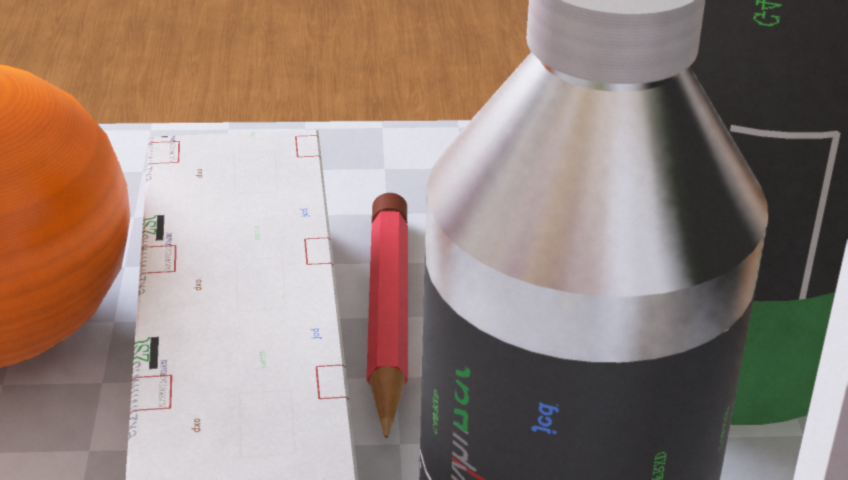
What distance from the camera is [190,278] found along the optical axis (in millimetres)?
366

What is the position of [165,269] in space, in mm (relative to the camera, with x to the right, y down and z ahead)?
(-64, 7, 369)

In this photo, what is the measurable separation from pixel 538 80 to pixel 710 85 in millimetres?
82

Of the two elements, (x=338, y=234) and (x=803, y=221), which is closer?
(x=803, y=221)

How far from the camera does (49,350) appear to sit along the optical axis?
0.397m

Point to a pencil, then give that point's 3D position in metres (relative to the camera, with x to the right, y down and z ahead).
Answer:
(388,306), at (-0.010, 0.018, 0.399)

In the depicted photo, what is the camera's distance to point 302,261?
37.3 cm

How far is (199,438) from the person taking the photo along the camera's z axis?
0.319 meters

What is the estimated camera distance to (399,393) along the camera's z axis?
1.232 ft

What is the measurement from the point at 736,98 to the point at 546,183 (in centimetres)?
8.9

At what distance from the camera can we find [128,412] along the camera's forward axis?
1.239ft

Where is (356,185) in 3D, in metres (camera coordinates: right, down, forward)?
(-0.021, -0.017, 0.466)

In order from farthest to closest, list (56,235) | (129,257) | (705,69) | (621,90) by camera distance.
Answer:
(129,257), (56,235), (705,69), (621,90)

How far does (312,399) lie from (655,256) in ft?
0.347

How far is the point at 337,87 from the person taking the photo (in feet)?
6.059

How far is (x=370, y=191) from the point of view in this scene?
464 mm

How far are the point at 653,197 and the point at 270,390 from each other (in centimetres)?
11.6

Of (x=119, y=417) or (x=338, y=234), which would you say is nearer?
(x=119, y=417)
